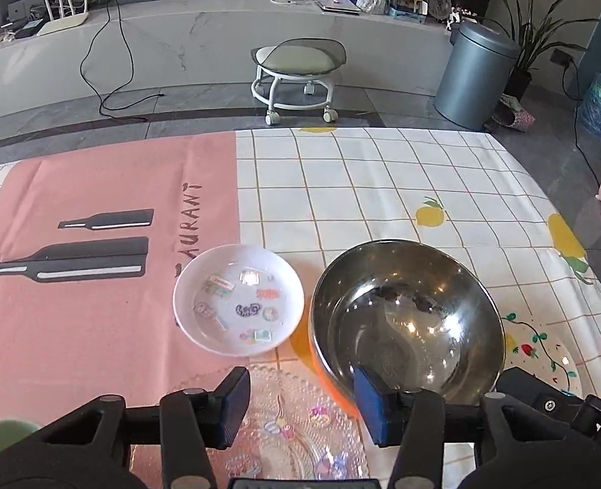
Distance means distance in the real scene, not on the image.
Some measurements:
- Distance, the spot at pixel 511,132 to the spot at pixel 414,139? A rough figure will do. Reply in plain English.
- Taking depth into account, the spot at pixel 511,132 and the spot at pixel 414,139 are 124 cm apart.
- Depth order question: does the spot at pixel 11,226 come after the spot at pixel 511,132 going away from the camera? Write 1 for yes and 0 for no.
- 0
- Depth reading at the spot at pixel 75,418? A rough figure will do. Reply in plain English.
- Measured from the camera, the spot at pixel 75,418 is 7 cm away.
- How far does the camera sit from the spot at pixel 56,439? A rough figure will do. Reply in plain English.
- In camera coordinates, the spot at pixel 56,439 has a depth of 7 cm.
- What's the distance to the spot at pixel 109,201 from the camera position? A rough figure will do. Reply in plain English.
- The z-distance from the camera to the spot at pixel 109,201 is 34 cm.
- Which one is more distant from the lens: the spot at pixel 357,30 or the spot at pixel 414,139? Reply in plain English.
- In terms of distance to the camera, between the spot at pixel 357,30 and the spot at pixel 414,139 the larger belongs to the spot at pixel 357,30.
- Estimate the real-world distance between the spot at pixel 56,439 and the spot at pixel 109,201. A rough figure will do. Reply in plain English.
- Straight-line distance, the spot at pixel 56,439 to the spot at pixel 109,201: 32 cm.
